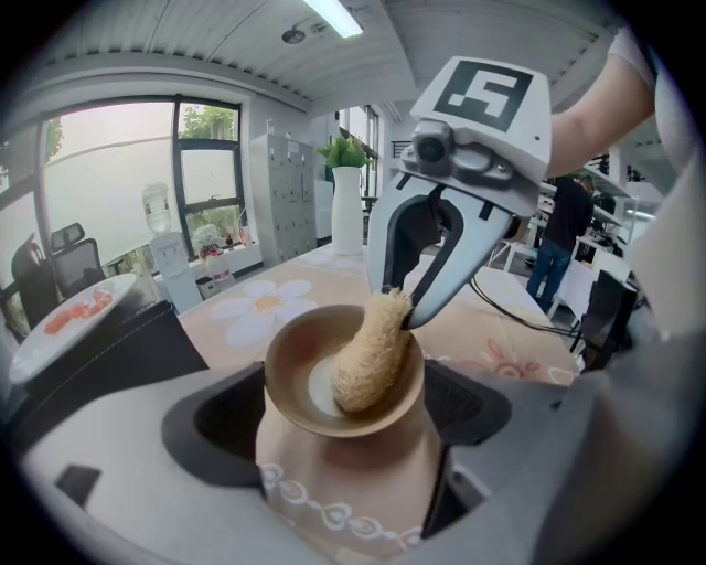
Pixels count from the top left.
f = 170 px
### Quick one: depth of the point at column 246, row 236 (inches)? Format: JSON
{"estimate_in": 87.2}

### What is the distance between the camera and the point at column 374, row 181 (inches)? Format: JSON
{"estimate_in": 213.8}

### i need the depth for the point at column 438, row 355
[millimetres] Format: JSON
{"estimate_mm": 167}

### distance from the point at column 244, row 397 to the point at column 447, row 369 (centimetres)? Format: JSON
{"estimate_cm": 11.5}

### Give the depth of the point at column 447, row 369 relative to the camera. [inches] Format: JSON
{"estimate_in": 3.2}

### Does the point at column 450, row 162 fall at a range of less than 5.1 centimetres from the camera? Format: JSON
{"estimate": false}

